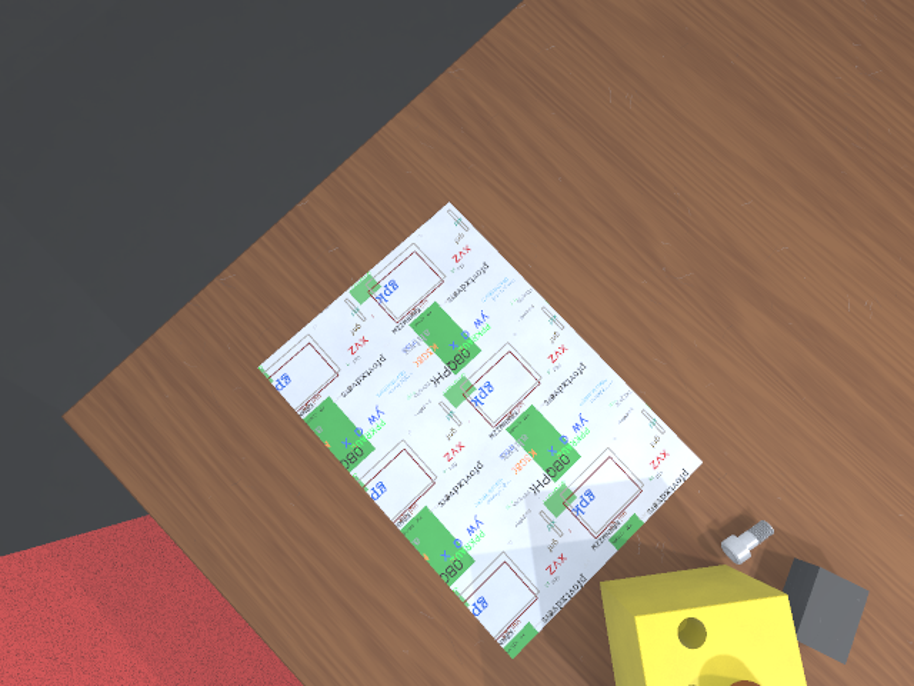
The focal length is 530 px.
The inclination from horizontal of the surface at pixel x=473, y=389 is 0°.
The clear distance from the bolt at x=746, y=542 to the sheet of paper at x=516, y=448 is 48mm.
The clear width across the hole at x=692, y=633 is 18mm.
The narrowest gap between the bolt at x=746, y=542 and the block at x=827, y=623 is 29mm.
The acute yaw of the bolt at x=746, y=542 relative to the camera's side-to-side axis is 32°.
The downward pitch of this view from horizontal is 80°.
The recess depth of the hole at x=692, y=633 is 27mm.
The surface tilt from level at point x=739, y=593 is 89°.
